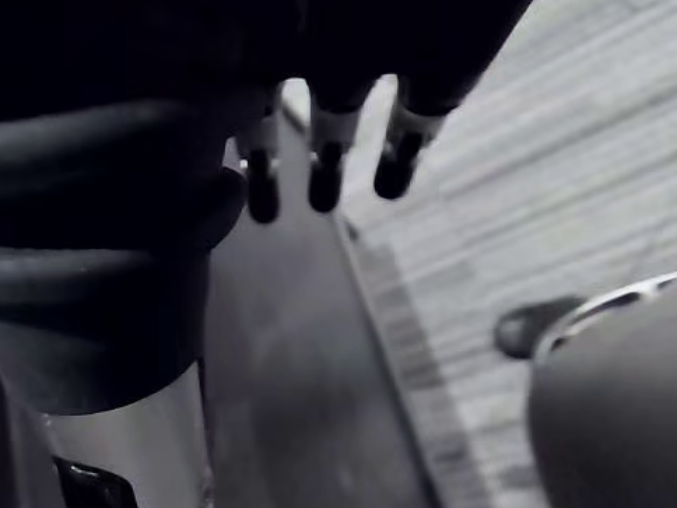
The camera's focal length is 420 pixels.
Operator: How far is point <241, 109> away from point <501, 101>? Report lengths in inches.
Robot: 23.4 inches.
Operator: How far does point <62, 421> lie from the point of view of this shot? Report lengths in inches.
Robot: 2.6 inches.
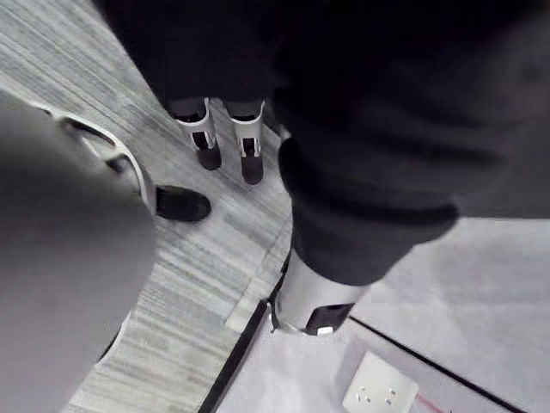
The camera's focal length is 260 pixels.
Operator: How far is point <72, 261> away from point <342, 183>? Report lengths in inches.
Robot: 4.4 inches.
Operator: How far does point <138, 323> lie from the point of view of this shot? Report lengths in inches.
Robot: 22.1 inches.
